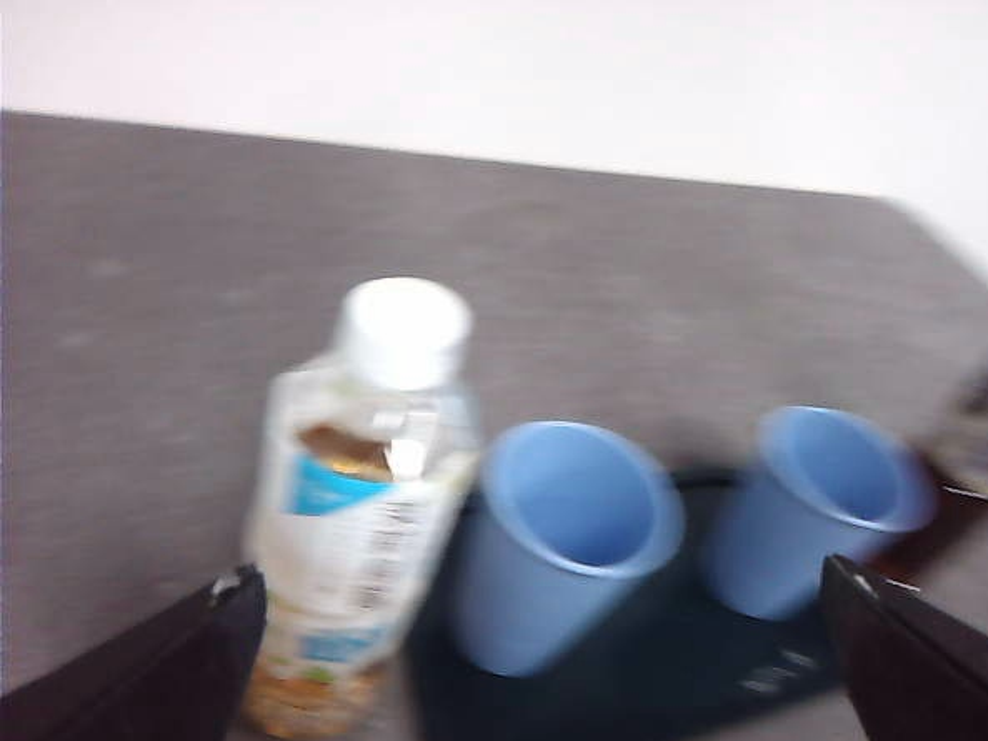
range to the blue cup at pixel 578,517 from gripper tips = 10 inches
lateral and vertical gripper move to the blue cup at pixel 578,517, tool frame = Right: 1 inch / down: 4 inches
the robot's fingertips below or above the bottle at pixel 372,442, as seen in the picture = Below
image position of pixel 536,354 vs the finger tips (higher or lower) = Higher
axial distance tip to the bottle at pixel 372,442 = 3 inches
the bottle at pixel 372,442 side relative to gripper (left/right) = Left
